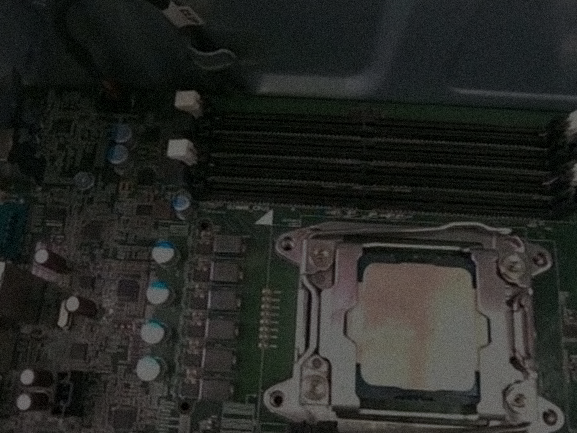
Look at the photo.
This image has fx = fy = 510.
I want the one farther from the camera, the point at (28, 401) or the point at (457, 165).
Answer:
The point at (457, 165)
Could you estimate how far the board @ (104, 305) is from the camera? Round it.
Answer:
~0.18 metres
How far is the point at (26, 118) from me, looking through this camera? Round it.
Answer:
~0.20 metres
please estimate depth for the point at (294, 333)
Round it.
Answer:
~0.18 metres
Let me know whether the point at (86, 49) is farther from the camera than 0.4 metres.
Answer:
No
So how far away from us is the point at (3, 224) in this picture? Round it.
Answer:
~0.19 metres
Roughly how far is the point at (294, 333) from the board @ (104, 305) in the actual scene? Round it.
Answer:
~0.07 metres
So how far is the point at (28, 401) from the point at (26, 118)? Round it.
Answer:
~0.11 metres
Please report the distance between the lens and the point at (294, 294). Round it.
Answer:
~0.18 metres
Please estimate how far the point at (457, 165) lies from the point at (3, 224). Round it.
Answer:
~0.17 metres
